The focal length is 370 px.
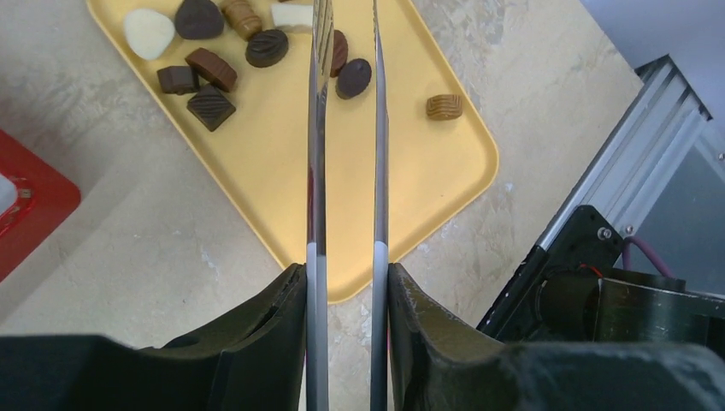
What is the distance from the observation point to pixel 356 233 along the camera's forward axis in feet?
1.04

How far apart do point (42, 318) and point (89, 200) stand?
87 mm

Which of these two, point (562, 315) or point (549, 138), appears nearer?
point (562, 315)

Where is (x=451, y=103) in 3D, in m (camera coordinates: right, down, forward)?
(0.071, -0.090, 0.312)

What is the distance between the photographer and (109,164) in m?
0.27

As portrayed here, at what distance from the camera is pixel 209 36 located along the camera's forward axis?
0.27m

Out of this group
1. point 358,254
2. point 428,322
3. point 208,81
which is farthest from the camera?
point 358,254

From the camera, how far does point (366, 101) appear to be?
31.8cm

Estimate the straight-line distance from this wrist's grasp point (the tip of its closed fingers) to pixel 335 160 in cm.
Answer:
17.8

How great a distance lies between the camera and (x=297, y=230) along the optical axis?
0.30 m

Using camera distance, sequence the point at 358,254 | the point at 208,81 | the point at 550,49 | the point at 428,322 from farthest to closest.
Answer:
the point at 550,49
the point at 358,254
the point at 208,81
the point at 428,322

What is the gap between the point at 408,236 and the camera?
0.33 meters

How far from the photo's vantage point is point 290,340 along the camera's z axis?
0.335 feet

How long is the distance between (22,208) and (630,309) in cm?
38.4

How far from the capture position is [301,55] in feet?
0.99

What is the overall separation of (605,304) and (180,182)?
0.33 meters

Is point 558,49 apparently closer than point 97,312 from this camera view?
No

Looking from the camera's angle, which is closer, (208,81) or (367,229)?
(208,81)

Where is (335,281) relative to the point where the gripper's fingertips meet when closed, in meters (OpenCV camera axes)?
(-0.020, 0.037, 0.166)

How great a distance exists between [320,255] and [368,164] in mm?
199

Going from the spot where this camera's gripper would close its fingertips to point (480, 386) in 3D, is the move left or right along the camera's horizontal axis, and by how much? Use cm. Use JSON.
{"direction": "right", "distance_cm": 2.0}

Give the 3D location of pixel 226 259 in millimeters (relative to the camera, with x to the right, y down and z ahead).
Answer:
(-112, 39, 290)

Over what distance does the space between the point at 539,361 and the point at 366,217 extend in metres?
0.29

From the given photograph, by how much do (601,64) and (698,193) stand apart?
0.20 m

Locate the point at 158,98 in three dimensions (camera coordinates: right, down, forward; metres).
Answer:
(-0.155, -0.082, 0.270)

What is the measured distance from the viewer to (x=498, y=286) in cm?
36.2

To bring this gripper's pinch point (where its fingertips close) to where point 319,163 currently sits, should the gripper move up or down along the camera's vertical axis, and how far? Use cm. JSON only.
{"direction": "up", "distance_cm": 4.2}
